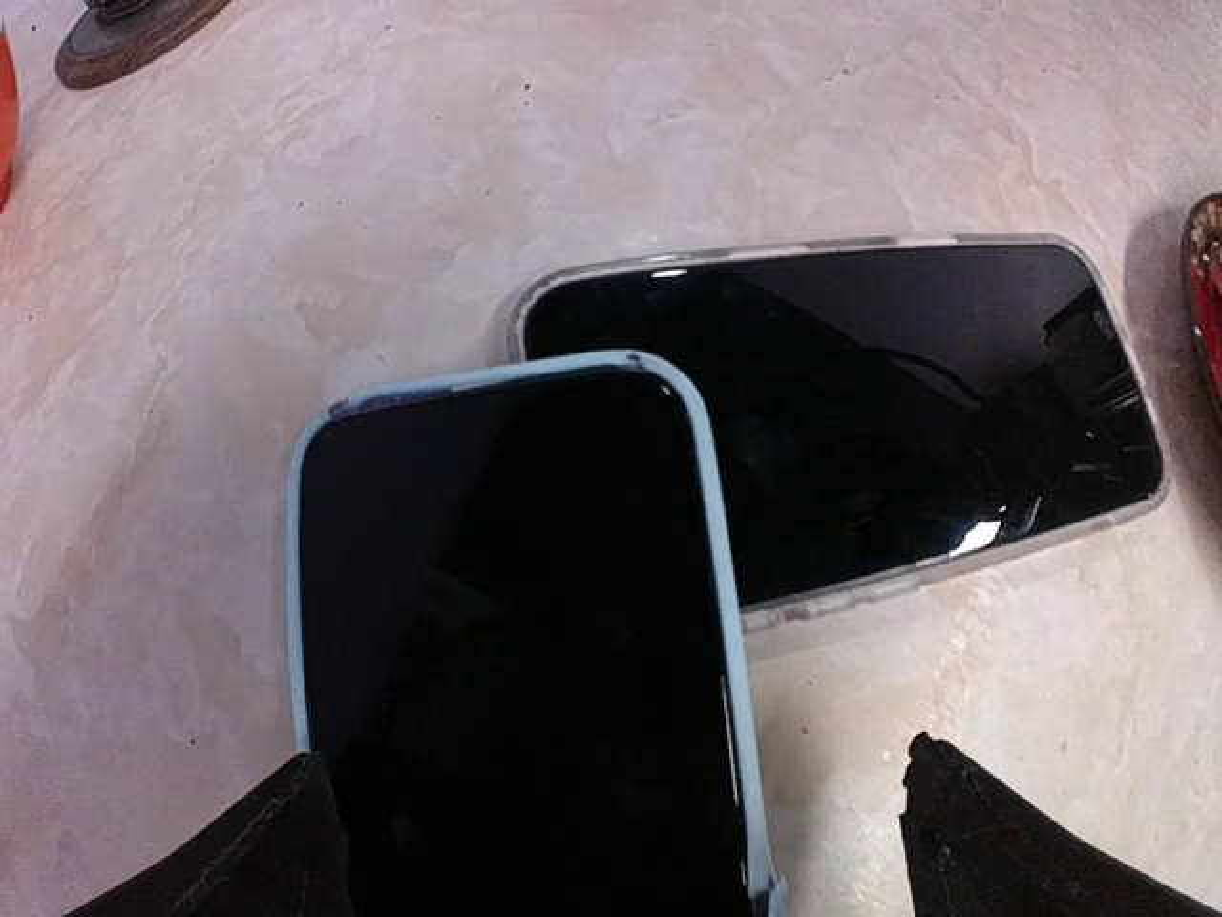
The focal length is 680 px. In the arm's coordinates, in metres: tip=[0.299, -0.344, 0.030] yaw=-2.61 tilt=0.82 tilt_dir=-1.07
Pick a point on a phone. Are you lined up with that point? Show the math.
Phone: at (524, 705)
Spot straight below the gripper: (620, 789)
Error right in the image ≈ -0.015 m
Error up in the image ≈ 0.014 m
Image right, in the arm's axes = (cos(yaw), sin(yaw)) = (cos(-2.61), sin(-2.61)) = (-0.862, -0.507)
Image up, in the arm's axes = (-sin(yaw), cos(yaw)) = (0.507, -0.862)
Move = error right × image right + error up × image up = -0.015 × (-0.862, -0.507) + 0.014 × (0.507, -0.862) = (0.020, -0.004) m
Goal = tip + move = (0.299, -0.344) + (0.020, -0.004) = (0.319, -0.348) m
Length of the move = √(0.020² + (-0.004)²) = 0.02040 m
Lined up (within 0.02 m)? 0.02040 ≥ 0.02, so no
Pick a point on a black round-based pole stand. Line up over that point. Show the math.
Black round-based pole stand: at (117, 37)
Spot straight below the gripper: (620, 789)
Error right in the image ≈ -0.190 m
Error up in the image ≈ 0.236 m
Image right, in the arm's axes = (cos(yaw), sin(yaw)) = (cos(-2.61), sin(-2.61)) = (-0.862, -0.507)
Image up, in the arm's axes = (-sin(yaw), cos(yaw)) = (0.507, -0.862)
Move = error right × image right + error up × image up = -0.190 × (-0.862, -0.507) + 0.236 × (0.507, -0.862) = (0.283, -0.107) m
Goal = tip + move = (0.299, -0.344) + (0.283, -0.107) = (0.582, -0.451) m
Length of the move = √(0.283² + (-0.107)²) = 0.303 m
Lined up to begin with (within 0.02 m)? 0.303 ≥ 0.02, so no
